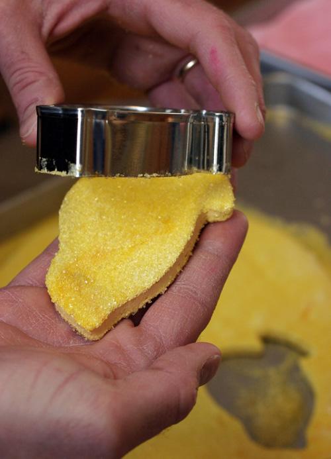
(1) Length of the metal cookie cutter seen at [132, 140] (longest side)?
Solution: 70 millimeters.
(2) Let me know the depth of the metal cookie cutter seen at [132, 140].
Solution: 294 millimeters.
